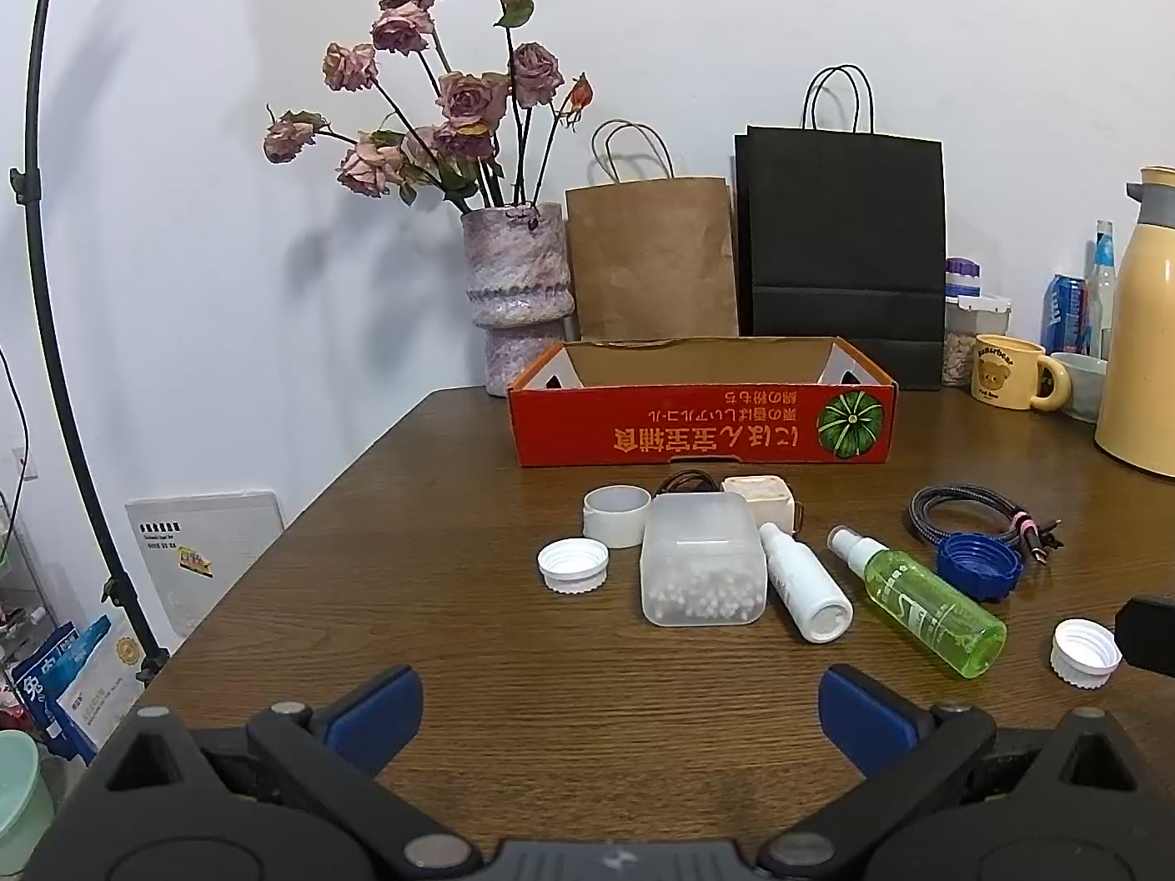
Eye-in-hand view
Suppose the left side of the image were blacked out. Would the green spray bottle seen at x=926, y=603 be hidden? no
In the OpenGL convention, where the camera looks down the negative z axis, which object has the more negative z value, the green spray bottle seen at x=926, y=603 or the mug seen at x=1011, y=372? the mug
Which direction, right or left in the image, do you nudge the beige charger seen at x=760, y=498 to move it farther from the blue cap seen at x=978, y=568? left
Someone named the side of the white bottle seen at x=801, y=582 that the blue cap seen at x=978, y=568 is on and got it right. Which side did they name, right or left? right
